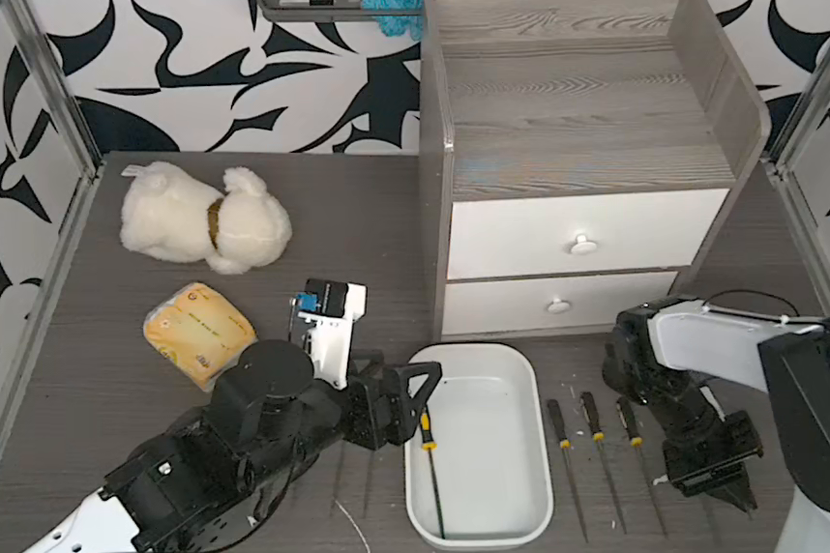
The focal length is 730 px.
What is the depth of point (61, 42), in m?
1.087
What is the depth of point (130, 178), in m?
1.024
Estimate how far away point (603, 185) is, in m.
0.761
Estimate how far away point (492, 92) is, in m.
0.852
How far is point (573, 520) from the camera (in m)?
0.862
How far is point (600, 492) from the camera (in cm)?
88.2
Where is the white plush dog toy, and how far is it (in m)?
(168, 215), 0.999 m
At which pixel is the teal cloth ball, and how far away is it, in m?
(398, 4), 0.921 m
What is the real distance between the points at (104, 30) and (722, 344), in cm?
92.9
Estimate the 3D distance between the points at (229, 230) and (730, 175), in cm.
64.8
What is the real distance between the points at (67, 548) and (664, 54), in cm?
80.7
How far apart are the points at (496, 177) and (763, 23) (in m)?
0.590
